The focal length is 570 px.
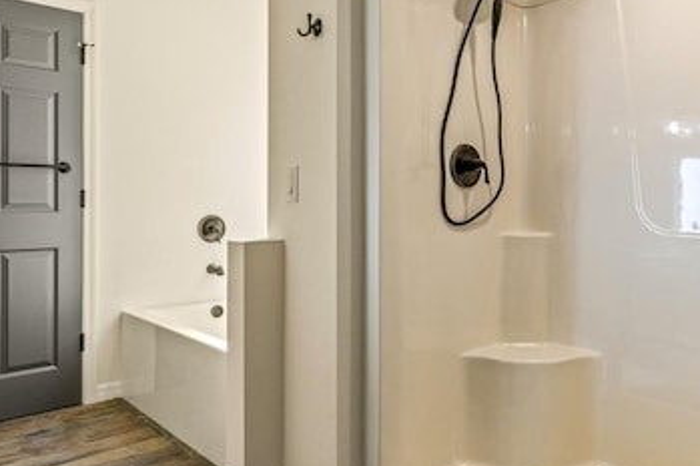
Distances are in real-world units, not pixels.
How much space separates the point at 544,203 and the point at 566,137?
0.28m

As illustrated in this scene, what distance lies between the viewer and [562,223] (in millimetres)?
2180

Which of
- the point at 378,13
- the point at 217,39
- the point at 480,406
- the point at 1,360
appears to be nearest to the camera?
the point at 378,13

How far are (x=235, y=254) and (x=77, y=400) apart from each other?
169cm

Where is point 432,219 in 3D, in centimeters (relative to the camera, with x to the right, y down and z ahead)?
(30, -5, 199)

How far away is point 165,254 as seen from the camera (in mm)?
3410

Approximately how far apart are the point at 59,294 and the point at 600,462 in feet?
8.75

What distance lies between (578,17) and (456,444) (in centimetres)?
171

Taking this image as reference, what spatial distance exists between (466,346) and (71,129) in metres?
2.29

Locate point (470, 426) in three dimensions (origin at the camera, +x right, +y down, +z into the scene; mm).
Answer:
(463, 724, 2113)

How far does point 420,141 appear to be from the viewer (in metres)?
1.94

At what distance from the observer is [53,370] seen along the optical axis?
10.2 ft

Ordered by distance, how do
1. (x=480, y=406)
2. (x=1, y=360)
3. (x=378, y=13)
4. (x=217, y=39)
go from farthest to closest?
(x=217, y=39)
(x=1, y=360)
(x=480, y=406)
(x=378, y=13)

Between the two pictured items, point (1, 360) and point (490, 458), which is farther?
point (1, 360)

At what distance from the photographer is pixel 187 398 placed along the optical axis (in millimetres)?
2588

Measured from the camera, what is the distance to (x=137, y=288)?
3.33 meters

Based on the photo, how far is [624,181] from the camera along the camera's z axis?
1.97 meters

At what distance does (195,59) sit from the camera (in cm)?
345

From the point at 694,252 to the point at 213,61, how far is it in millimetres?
2829

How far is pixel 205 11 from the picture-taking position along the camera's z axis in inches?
137

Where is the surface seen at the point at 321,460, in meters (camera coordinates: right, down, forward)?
(-0.08, 0.74, 1.92)

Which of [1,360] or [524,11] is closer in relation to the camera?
[524,11]
